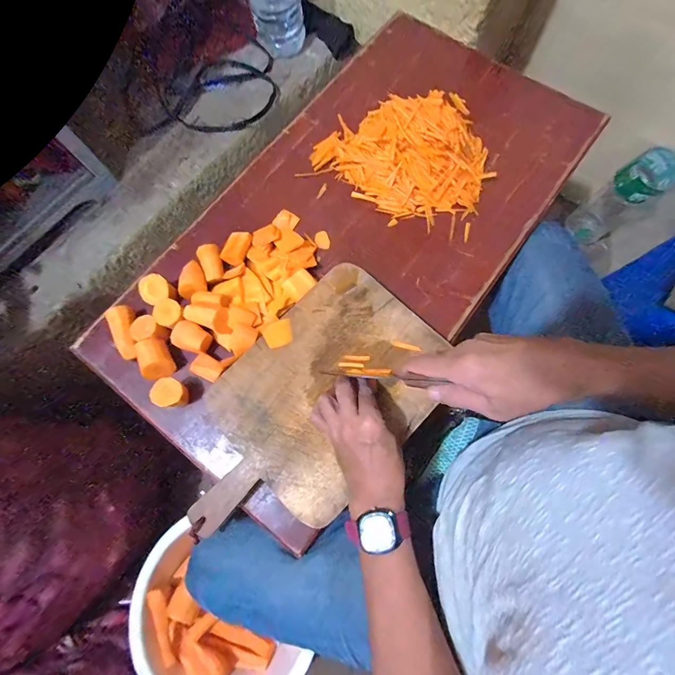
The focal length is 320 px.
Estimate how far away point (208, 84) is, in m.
0.658
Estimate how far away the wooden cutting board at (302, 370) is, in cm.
42.7
